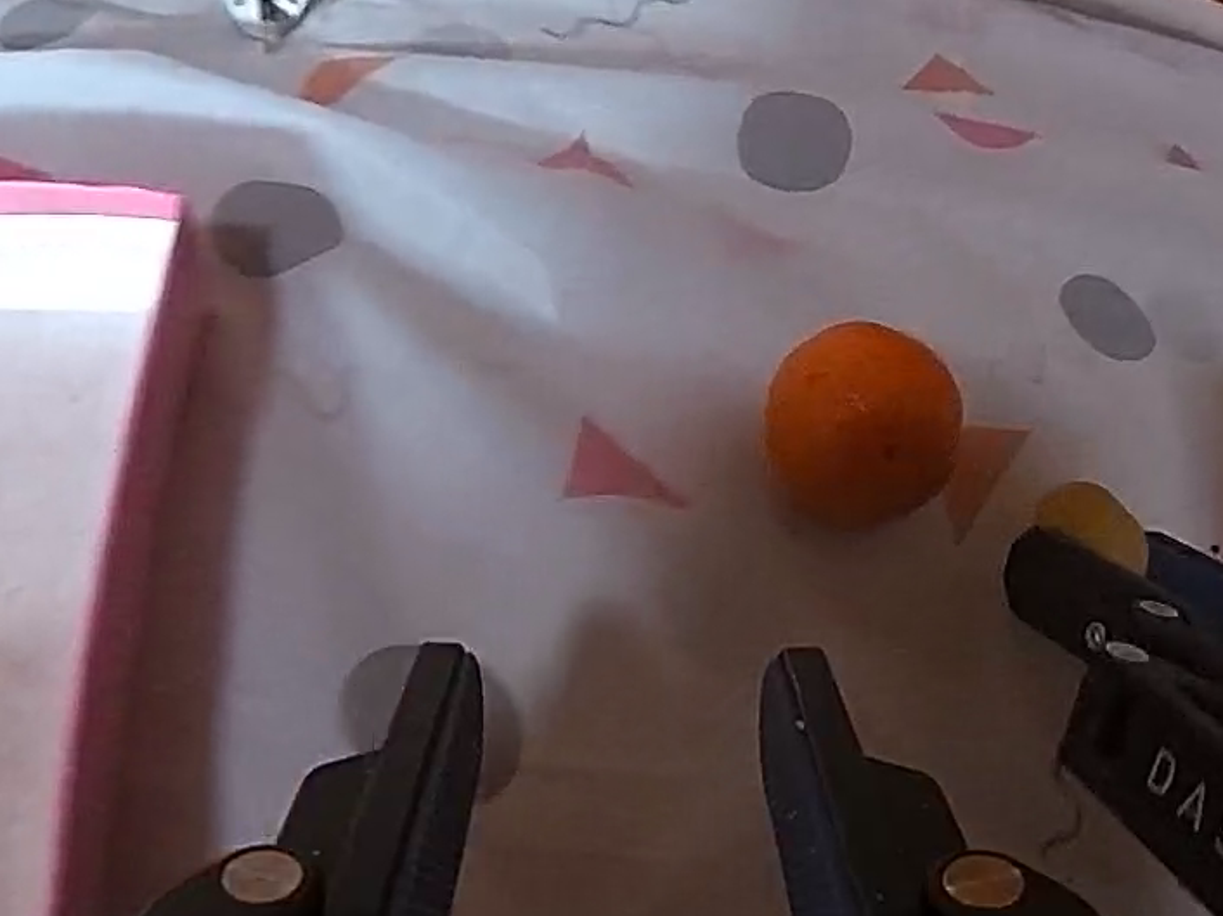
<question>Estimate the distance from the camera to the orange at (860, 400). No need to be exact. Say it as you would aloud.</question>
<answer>Nineteen centimetres</answer>
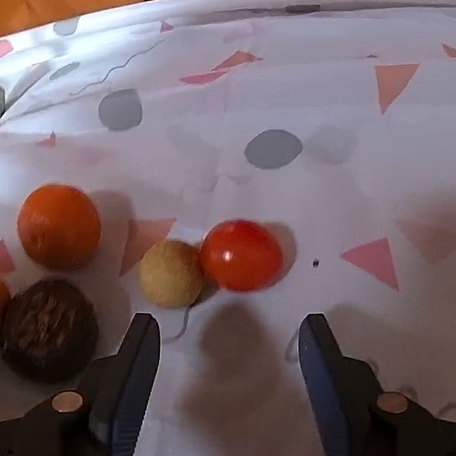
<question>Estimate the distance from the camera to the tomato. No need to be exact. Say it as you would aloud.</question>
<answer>Fifteen centimetres</answer>
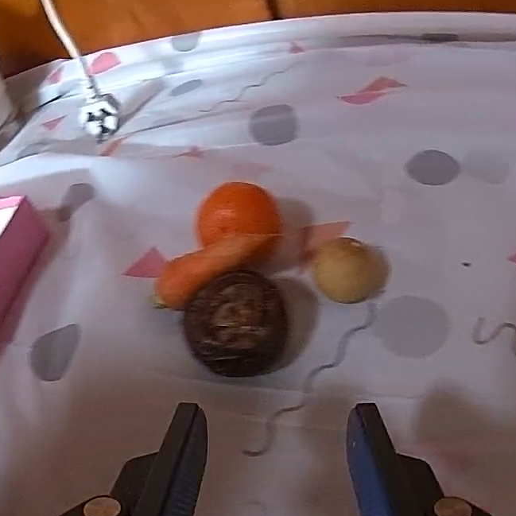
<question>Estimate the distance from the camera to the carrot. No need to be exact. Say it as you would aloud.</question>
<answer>Twenty centimetres</answer>
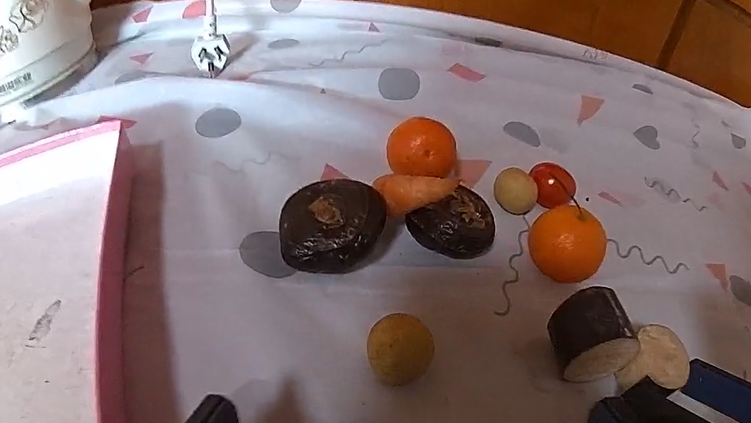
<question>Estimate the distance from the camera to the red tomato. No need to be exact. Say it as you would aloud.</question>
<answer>Twenty-five centimetres</answer>
